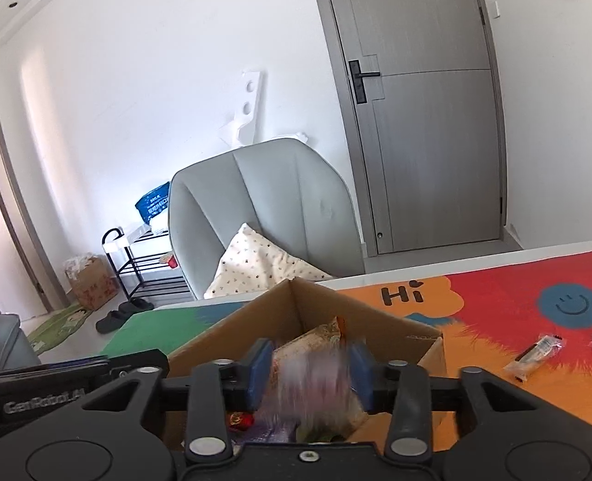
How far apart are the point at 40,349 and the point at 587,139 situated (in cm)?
315.9

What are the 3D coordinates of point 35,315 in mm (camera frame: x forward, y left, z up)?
(2352, 2324, -609)

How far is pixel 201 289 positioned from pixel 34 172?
7.594 feet

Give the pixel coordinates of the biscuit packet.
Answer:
[313,339]

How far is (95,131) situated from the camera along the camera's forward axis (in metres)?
1.897

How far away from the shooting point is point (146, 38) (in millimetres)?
1618

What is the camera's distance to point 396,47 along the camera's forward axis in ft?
4.871

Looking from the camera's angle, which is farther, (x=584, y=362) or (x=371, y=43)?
(x=371, y=43)

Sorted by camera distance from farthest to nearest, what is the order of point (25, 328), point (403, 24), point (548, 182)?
point (25, 328), point (403, 24), point (548, 182)

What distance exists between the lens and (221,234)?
2.731 ft

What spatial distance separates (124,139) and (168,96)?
41.5 cm

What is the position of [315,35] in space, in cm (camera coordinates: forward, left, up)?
(152.1, -8.8, 104.0)

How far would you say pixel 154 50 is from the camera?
1.647m

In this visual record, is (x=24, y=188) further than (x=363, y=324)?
Yes

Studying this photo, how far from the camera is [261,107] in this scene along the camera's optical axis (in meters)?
1.715

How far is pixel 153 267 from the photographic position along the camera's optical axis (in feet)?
7.150

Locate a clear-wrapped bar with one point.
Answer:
(536,355)

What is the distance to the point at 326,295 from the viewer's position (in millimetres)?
271

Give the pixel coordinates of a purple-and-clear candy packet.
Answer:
[313, 385]

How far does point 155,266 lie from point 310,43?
166.0 cm
